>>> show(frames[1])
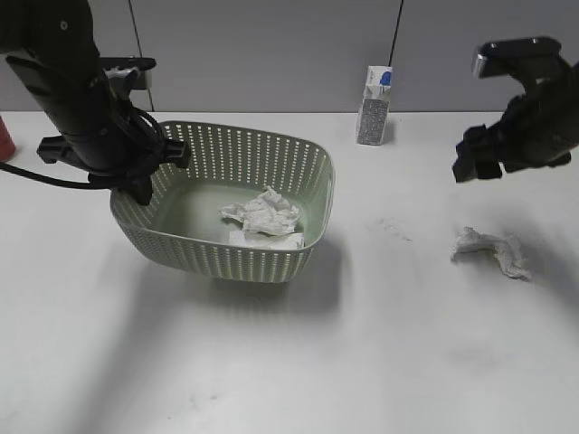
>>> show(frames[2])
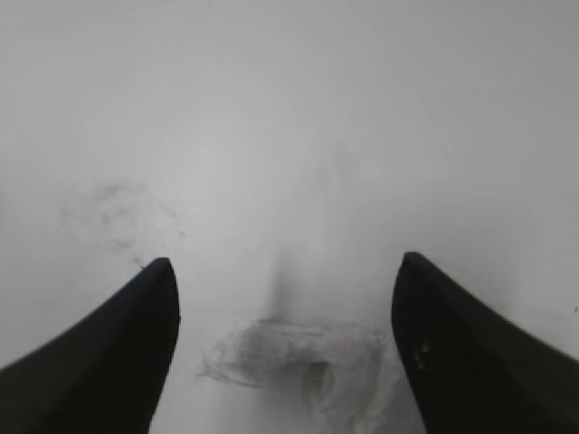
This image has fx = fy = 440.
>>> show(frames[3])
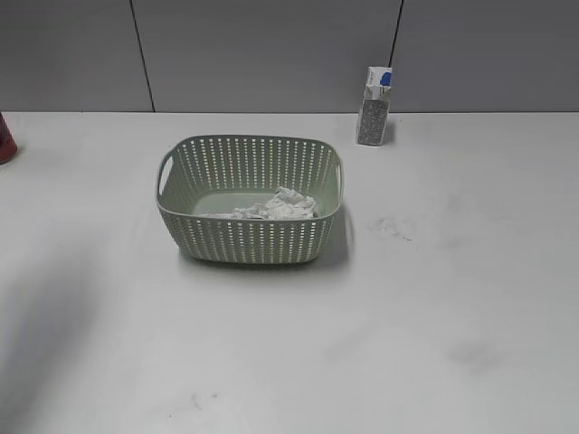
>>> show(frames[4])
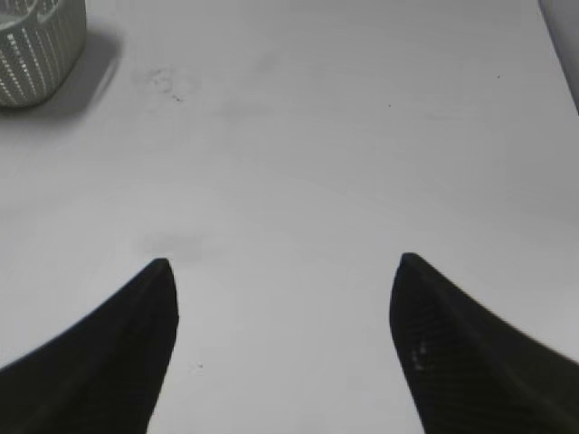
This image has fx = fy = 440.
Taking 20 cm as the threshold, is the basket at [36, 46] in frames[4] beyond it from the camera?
Yes
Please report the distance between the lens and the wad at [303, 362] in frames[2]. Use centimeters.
About 20.2 cm
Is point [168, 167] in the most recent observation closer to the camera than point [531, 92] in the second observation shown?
No
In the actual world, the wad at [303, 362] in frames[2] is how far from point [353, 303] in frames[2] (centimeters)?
About 3.5 cm
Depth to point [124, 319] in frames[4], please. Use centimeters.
About 8.7 cm
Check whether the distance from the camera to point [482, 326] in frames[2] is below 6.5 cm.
No
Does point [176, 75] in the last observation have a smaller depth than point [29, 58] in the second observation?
No
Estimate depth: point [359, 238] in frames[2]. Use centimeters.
About 21.1 cm
